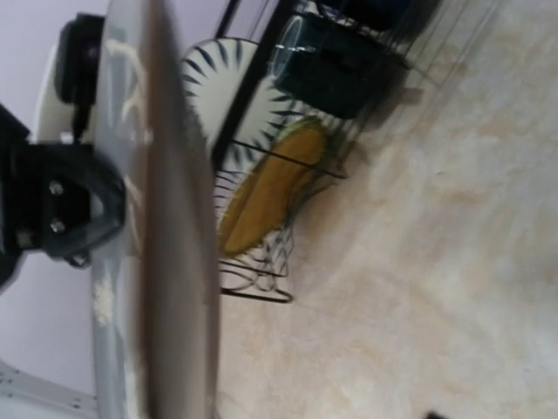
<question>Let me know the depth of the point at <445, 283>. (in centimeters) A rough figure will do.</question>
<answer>30</answer>
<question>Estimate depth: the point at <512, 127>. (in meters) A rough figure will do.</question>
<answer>0.27</answer>
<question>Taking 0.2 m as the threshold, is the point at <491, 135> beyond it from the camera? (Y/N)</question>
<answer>Y</answer>
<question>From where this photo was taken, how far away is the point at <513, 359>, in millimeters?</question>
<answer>227</answer>
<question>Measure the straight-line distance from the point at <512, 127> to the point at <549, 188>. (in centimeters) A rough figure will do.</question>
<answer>6</answer>
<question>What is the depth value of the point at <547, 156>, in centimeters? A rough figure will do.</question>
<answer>24</answer>
